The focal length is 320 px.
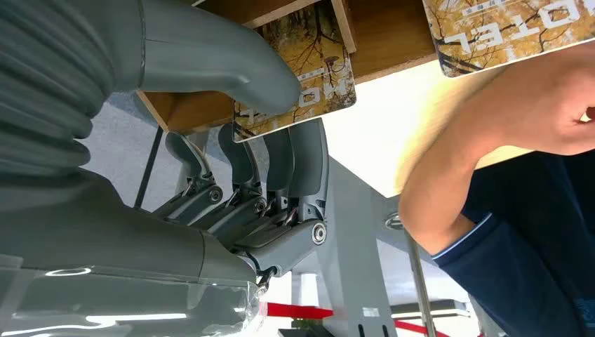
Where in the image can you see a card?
(325, 67)

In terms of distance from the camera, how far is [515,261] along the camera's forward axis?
369 mm
